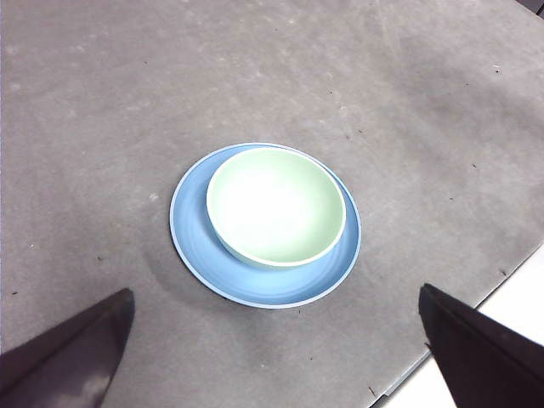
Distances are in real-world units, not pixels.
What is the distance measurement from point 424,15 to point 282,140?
468 millimetres

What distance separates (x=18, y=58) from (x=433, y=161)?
56.3cm

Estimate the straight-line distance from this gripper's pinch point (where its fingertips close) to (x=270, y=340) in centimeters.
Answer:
25.7

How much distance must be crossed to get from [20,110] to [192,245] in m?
0.274

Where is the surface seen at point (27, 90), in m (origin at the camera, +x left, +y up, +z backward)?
(0.305, 0.139, -0.471)

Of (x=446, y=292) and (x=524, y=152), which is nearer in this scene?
(x=446, y=292)

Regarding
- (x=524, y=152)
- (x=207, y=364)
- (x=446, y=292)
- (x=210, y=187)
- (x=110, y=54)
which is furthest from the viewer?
(x=524, y=152)

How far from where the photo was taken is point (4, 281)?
13.54 inches

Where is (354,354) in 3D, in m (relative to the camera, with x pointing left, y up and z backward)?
(-0.071, -0.142, -0.367)

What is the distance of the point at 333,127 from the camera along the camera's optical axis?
53.2cm

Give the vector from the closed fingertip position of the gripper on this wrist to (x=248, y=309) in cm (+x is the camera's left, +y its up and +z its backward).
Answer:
(3.0, -7.2, -25.0)

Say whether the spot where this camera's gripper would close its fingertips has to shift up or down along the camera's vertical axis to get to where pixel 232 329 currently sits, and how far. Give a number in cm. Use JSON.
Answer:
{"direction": "down", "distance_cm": 8.7}

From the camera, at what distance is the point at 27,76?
484mm

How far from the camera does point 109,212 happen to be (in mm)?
401

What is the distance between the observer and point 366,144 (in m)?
0.524

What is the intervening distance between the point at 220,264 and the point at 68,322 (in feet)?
0.921

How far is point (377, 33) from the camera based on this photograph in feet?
2.257

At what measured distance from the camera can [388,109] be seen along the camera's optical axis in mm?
576

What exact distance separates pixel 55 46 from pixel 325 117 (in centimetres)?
37.7

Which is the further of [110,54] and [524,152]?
[524,152]

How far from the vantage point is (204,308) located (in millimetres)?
365

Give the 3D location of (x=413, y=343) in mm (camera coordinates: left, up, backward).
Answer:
(-133, -138, -383)

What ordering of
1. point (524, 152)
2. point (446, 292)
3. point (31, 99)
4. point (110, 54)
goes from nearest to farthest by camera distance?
1. point (446, 292)
2. point (31, 99)
3. point (110, 54)
4. point (524, 152)

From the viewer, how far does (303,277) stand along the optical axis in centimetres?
38.8

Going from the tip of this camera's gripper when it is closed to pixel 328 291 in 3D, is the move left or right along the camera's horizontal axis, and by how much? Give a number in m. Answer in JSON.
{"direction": "right", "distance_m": 0.047}

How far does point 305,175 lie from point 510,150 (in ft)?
1.139

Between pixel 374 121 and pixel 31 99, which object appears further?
pixel 374 121
